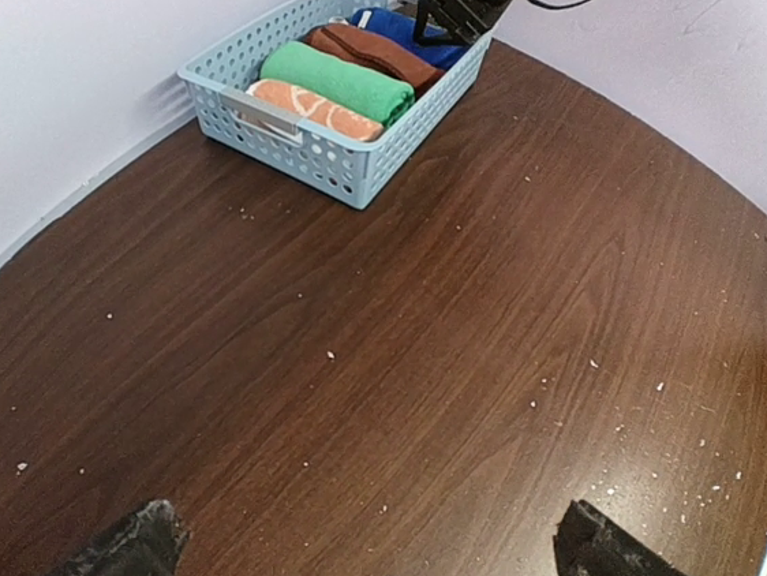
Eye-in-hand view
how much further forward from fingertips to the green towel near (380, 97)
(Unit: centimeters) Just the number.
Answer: 33.4
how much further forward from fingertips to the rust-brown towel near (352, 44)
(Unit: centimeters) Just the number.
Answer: 41.7
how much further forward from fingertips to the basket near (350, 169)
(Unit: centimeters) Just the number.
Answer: 29.3
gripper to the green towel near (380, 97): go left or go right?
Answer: right
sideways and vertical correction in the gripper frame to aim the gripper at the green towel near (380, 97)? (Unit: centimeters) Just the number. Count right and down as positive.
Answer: (1.3, -9.0)
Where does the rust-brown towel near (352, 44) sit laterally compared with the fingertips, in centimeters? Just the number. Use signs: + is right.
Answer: -1.2
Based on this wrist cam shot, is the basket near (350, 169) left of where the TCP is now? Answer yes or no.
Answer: Yes
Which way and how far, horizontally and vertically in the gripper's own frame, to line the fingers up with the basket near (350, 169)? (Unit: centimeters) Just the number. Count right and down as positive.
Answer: (-1.1, -3.3)
